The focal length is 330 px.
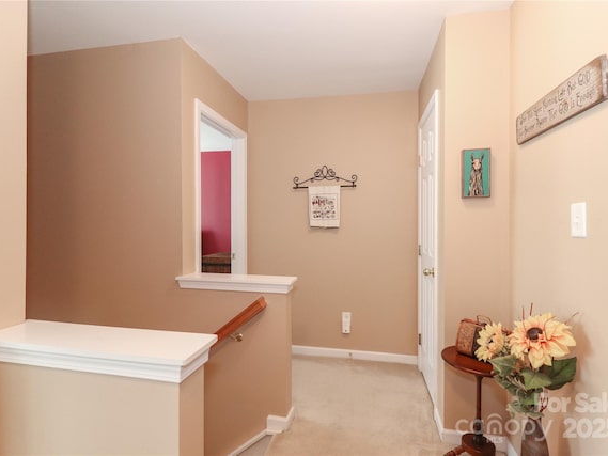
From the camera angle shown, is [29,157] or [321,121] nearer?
[29,157]

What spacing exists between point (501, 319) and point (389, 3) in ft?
6.16

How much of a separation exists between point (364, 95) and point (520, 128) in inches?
68.0

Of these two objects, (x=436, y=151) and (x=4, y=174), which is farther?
(x=436, y=151)

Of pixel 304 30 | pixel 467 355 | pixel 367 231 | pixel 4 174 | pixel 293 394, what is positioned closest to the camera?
pixel 4 174

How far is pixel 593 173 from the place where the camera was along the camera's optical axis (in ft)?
3.74

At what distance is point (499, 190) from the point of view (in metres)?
1.88

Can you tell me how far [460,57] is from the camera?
191 cm

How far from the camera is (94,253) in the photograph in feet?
7.81

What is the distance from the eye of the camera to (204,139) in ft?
14.5

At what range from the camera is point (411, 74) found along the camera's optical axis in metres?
2.74

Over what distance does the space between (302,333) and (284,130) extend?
2024mm

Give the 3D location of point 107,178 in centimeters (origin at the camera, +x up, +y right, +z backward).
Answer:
(35, -139, -235)

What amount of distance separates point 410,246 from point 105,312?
2538 millimetres

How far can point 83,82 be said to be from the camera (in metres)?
2.36

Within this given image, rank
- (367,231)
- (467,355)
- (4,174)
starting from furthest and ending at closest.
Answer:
(367,231)
(467,355)
(4,174)

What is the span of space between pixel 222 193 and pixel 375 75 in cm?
282

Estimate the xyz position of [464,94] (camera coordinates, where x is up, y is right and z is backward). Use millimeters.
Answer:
(761, 912, -1907)

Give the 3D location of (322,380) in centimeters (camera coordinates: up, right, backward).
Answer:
(-126, 15, -276)

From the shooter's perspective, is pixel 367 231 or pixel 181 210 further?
pixel 367 231

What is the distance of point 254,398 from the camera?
7.08ft

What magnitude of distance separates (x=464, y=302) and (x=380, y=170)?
156 centimetres

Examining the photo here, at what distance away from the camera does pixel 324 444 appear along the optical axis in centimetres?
196
